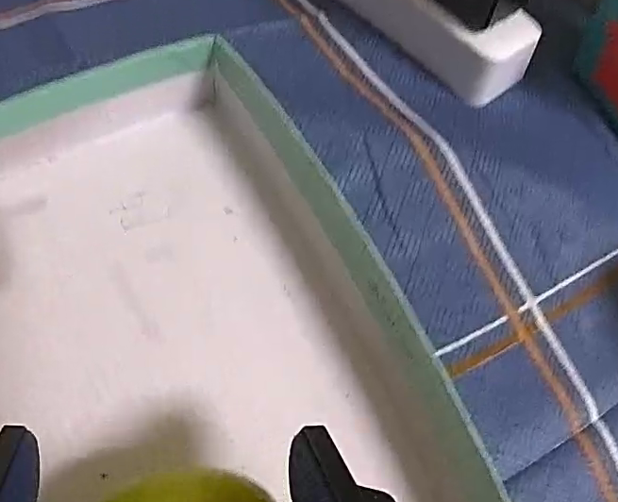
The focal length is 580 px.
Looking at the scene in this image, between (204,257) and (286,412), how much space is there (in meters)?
0.06

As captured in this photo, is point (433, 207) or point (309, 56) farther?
point (309, 56)

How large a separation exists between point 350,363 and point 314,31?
0.531ft

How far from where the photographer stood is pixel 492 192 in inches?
8.59

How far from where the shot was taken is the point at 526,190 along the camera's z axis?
0.734 ft

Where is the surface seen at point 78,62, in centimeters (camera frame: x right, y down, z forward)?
(-9.6, -8.4, 22.9)

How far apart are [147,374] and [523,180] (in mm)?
164

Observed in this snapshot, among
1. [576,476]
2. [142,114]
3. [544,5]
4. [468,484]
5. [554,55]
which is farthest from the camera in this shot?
[544,5]

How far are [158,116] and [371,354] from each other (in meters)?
0.12

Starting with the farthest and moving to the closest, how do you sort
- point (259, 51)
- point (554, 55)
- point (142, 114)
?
1. point (554, 55)
2. point (259, 51)
3. point (142, 114)

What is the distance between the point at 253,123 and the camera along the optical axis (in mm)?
195

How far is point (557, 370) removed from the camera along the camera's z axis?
0.614 ft

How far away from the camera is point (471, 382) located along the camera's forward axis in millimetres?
180

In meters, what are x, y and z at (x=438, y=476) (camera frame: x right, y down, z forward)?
(0.040, 0.062, 0.154)

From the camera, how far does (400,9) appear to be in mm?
250

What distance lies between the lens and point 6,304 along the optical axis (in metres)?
0.17

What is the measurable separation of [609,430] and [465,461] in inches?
3.01

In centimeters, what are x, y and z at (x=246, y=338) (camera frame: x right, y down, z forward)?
(-1.9, 2.6, 17.2)

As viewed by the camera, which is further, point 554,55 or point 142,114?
point 554,55

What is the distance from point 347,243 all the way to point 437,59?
0.13 meters

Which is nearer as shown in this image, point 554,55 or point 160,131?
point 160,131

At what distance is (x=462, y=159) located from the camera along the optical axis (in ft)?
0.73

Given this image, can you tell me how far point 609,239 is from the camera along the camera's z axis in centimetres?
22.0
